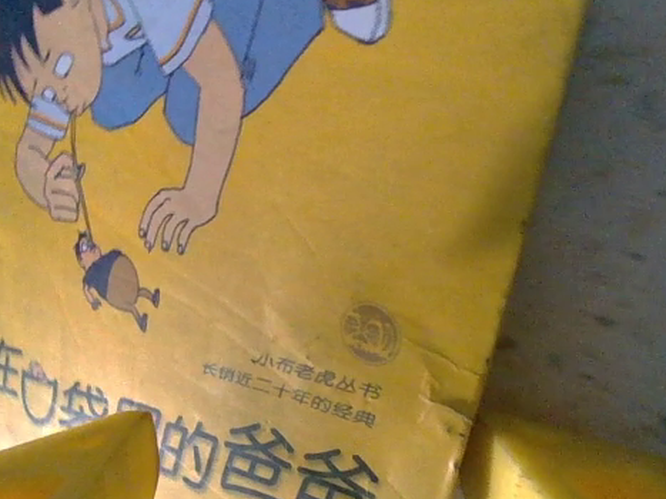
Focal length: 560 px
Depth of the yellow cartoon book at (268, 170) from the viewer? (Unit: cm)

I'd say 9.1 cm.

How far off is the surface at (595, 442) from whoever took this picture? (Unit: cm)

7.9 cm from the camera.

In this image, is the surface at (70, 274) over 5.1 cm away from the camera? (Y/N)

Y

need distance the yellow cartoon book at (268, 170) to the surface at (407, 338)
(Unit: cm)

3.4 cm

What's the range from the camera to the surface at (554, 140)? (Unit: cm)

I'd say 8.5 cm.

depth check: the surface at (405, 146) beyond the surface at (154, 143)? (Y/N)

N

